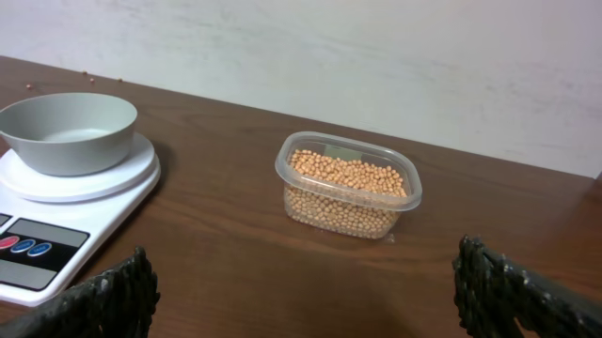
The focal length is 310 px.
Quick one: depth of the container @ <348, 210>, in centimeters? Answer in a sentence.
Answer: Relative to the camera, the container @ <348, 210> sits at a depth of 31.6 centimeters.
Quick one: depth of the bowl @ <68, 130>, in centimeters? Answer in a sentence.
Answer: Relative to the camera, the bowl @ <68, 130> sits at a depth of 35.3 centimeters.
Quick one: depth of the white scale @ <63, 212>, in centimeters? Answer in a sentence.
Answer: Relative to the camera, the white scale @ <63, 212> sits at a depth of 27.7 centimeters.
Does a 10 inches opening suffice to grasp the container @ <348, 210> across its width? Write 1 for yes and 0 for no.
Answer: 1
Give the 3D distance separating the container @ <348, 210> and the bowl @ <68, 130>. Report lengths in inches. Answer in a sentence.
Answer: The 3D distance between the container @ <348, 210> and the bowl @ <68, 130> comes to 13.1 inches.
